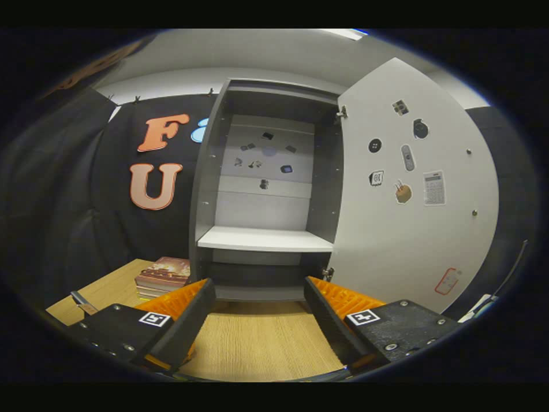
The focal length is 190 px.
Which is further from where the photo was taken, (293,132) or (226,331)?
(293,132)

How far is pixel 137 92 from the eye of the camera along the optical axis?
33.02 inches

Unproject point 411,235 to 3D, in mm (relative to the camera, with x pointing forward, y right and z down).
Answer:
(226, 219, 50)

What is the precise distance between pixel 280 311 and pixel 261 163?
2.125ft

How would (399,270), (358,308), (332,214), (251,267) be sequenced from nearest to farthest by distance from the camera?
(358,308), (399,270), (332,214), (251,267)

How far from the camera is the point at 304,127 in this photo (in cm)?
78.0

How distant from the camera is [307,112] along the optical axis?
64.4cm

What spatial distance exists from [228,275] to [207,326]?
11.23 inches

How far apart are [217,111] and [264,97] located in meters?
0.231

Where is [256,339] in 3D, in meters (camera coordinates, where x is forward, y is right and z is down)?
(0.357, -0.036, 0.395)

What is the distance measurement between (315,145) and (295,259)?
0.603 meters

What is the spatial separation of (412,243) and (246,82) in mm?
677

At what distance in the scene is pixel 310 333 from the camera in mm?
394

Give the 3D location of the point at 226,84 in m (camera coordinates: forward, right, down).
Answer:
(0.443, -0.139, -0.440)

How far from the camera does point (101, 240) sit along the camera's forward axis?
722 mm

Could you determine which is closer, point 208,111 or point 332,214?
point 332,214

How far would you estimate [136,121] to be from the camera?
793 mm

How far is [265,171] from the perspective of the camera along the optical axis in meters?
0.752

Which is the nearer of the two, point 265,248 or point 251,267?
point 265,248

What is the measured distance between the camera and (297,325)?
442 mm

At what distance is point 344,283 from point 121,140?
1365 mm

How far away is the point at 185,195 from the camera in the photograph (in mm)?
864

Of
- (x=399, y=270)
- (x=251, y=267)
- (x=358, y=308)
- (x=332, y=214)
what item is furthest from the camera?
(x=251, y=267)
